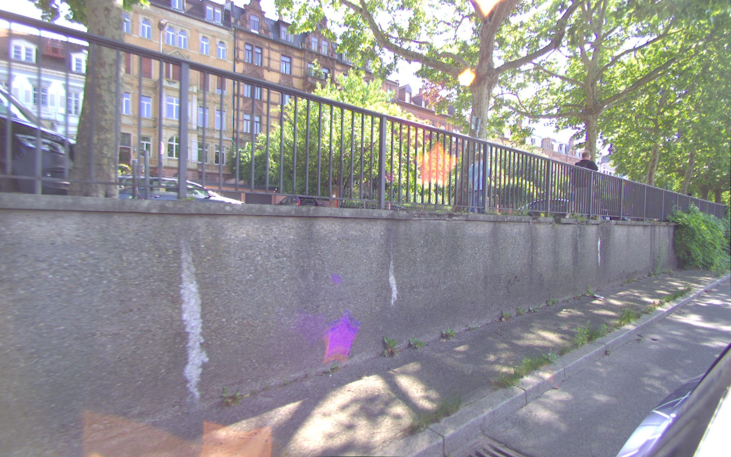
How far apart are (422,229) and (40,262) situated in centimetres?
326

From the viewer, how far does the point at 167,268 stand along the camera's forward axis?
101 inches

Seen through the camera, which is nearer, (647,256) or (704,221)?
(647,256)

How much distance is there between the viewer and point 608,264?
808 centimetres

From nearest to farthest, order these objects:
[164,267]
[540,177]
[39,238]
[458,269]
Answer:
[39,238]
[164,267]
[458,269]
[540,177]

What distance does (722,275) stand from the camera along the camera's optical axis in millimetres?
10873

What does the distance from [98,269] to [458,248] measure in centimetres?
368

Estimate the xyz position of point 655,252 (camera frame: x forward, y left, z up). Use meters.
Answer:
(10.43, -8.14, -0.76)

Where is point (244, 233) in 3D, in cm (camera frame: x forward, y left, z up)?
(290, 89, -7)

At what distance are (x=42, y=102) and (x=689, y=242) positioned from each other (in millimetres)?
15529

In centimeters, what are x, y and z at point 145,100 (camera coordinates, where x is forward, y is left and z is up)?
(256, 146, 81)

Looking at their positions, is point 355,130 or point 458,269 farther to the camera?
point 458,269

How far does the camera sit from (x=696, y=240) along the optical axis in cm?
1173

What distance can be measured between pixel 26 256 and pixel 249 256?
131 centimetres

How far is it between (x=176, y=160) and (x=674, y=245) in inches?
1519

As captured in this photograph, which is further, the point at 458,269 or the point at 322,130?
the point at 458,269

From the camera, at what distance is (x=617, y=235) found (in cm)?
836

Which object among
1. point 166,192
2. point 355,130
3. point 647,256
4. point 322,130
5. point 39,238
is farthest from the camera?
point 166,192

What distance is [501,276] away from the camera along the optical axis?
5286 millimetres

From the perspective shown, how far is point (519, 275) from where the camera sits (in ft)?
18.4

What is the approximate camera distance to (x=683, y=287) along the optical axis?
27.7 ft

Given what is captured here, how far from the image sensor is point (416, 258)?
13.7 feet

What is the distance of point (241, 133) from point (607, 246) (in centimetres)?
797
